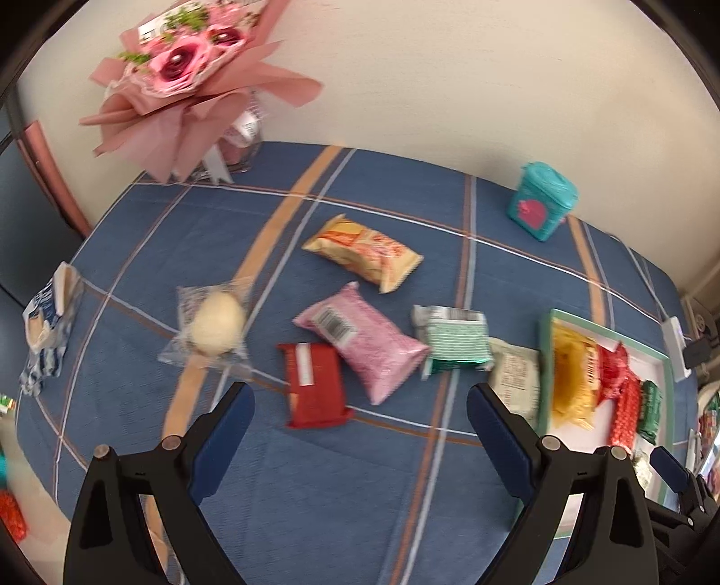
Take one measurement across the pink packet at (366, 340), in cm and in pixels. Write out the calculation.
Actual span ≈ 9.3 cm
Opposite edges: (326, 299), (404, 380)
Span in pixels = √((404 - 326)² + (380 - 299)²) = 112 px
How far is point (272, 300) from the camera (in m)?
0.265
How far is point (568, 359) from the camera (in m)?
0.201
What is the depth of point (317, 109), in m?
0.356
